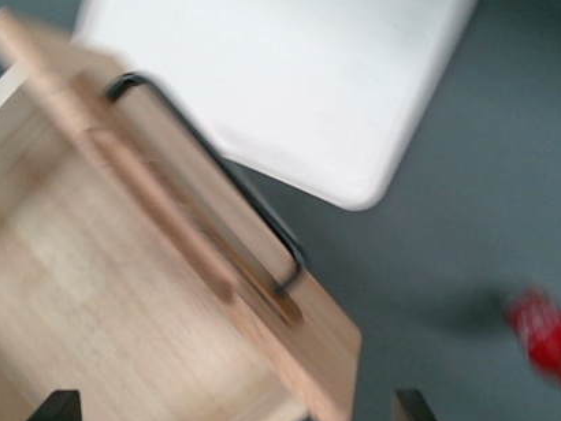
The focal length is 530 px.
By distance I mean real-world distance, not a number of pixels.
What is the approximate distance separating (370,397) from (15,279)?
0.403m

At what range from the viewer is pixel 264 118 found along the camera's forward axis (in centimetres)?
57.9

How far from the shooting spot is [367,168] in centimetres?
56.9

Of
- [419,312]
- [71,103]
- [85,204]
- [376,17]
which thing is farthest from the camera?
[419,312]

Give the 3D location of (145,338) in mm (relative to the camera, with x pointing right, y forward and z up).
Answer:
(-103, 398, -98)

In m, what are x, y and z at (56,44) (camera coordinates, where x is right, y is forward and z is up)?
(-0.124, 0.289, 0.092)

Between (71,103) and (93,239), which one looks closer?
(71,103)

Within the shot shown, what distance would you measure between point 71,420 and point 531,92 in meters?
0.527

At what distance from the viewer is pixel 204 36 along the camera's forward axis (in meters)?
0.576

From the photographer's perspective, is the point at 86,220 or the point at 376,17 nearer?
the point at 86,220

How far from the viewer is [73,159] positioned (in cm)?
38.0

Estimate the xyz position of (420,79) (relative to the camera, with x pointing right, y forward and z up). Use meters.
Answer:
(0.143, 0.545, 0.134)

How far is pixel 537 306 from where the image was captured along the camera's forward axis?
48.8cm

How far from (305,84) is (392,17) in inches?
4.30

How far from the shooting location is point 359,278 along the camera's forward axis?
1.928ft

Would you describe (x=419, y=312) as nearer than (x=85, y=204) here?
No

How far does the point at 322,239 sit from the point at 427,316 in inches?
5.60

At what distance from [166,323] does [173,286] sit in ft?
0.098

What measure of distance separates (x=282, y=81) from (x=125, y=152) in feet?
1.143

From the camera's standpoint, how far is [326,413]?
0.827 feet

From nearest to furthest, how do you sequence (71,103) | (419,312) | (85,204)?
1. (71,103)
2. (85,204)
3. (419,312)

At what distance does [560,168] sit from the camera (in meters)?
0.536

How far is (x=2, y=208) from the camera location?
1.298 ft
